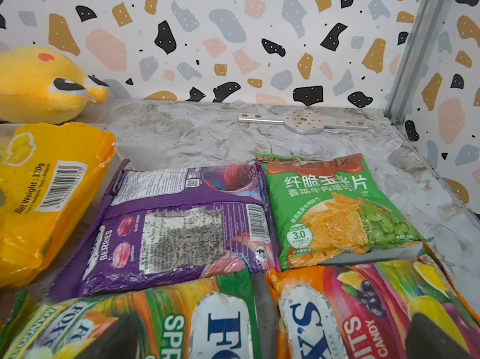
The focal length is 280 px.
Say the depth of the purple packet near <182, 226>.
A: 104 mm
B: 443 mm
C: 215 mm
C
Gripper-frame vertical error to the plush toy?
A: 32 mm down
B: 32 mm up
B
Hey, is the hand aimed at the purple packet near <182, 226> to within about 41 mm?
A: Yes
B: No
B
Looking at the image, how far left or right of the fingertips is the orange-yellow packet near <7, 183>?
A: 200 mm left
B: 200 mm right
A
The plush toy sits on which side of the fingers, left or right?
A: right
B: left
B
Along the gripper's axis, how far is the orange-yellow packet near <7, 183> ahead of the jaws?
A: 37 mm
B: 68 mm
C: 123 mm
C
